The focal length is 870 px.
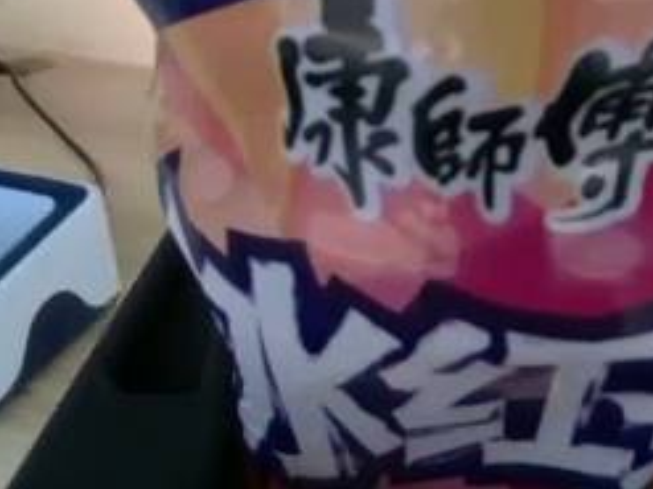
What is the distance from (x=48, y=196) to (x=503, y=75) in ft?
1.36

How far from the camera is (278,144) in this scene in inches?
2.40

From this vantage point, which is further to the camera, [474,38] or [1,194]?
[1,194]

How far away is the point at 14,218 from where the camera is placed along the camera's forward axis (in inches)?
16.89

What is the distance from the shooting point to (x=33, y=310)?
0.41 metres

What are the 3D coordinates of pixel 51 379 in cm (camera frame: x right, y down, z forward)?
(-12.5, 6.1, 42.2)

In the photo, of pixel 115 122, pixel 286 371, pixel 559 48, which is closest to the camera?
pixel 559 48

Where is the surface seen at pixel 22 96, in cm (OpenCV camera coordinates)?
(-24.1, -12.0, 71.3)

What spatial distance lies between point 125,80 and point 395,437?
0.71 m

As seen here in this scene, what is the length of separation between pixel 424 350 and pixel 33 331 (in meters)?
0.38

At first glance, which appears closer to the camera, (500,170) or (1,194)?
(500,170)

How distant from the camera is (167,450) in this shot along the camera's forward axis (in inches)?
3.09

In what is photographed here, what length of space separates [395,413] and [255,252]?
0.058 ft

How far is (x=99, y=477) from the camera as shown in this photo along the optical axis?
7.6 centimetres

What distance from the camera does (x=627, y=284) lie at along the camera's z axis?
0.205 ft

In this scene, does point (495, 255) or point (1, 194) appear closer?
point (495, 255)

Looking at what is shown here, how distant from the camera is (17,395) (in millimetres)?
415

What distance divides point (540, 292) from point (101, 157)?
0.59 metres

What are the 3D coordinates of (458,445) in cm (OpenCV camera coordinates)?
(1.1, 1.7, 7.3)

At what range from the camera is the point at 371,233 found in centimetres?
6.2

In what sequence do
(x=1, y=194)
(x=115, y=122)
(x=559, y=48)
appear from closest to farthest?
(x=559, y=48) < (x=1, y=194) < (x=115, y=122)

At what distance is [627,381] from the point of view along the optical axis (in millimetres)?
68

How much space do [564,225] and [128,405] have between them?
0.04 metres
